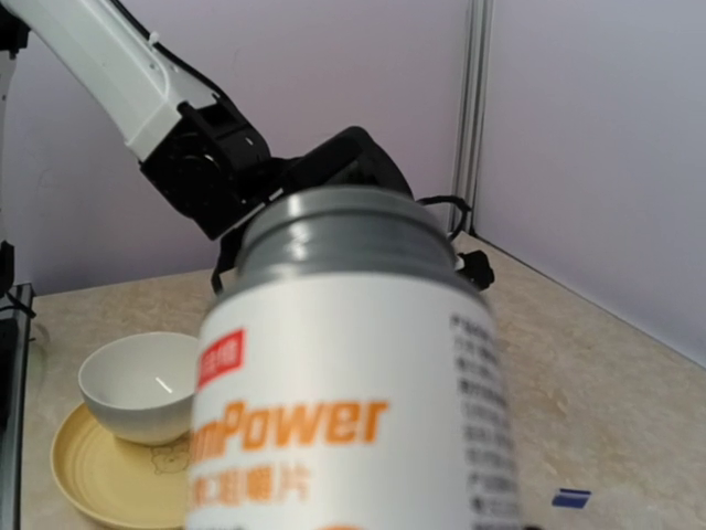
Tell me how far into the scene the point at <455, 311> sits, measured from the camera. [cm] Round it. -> 8
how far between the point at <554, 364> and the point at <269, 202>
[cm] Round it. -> 40
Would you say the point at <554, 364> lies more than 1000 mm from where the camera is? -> nope
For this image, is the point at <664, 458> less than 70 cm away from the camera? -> yep
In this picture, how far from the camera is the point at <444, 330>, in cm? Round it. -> 7
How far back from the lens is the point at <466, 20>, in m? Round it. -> 0.90
